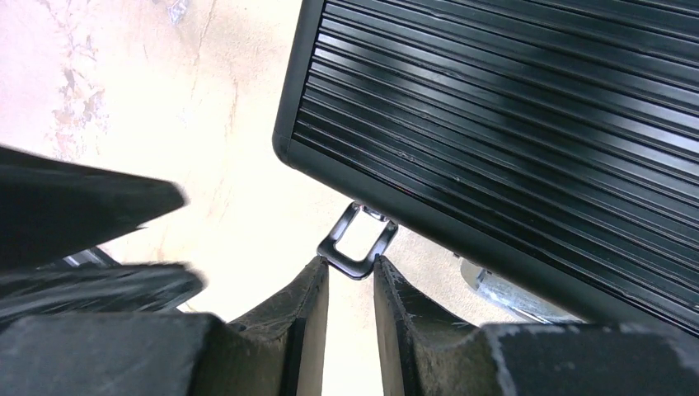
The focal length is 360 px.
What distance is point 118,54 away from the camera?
0.939 ft

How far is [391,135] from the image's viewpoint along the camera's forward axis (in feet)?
0.411

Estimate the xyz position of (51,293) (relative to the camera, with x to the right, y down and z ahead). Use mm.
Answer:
(-77, 23, 89)

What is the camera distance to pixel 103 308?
104 mm

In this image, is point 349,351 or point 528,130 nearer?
point 528,130

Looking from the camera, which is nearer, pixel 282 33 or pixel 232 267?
pixel 282 33

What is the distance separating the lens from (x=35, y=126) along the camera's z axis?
0.380m

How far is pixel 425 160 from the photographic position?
0.121 meters

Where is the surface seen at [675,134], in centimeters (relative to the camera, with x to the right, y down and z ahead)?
(8.0, -1.7, 8.9)

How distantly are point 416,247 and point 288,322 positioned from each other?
0.433ft

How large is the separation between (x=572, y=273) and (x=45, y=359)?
0.120 meters

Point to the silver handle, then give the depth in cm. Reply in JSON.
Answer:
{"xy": [502, 292], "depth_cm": 17.6}

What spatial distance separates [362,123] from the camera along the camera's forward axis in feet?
0.421

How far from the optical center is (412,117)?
0.120m

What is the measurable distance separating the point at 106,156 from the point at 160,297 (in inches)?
11.21

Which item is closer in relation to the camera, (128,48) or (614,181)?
(614,181)

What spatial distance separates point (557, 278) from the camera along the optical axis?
10.9cm

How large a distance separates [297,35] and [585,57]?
95mm
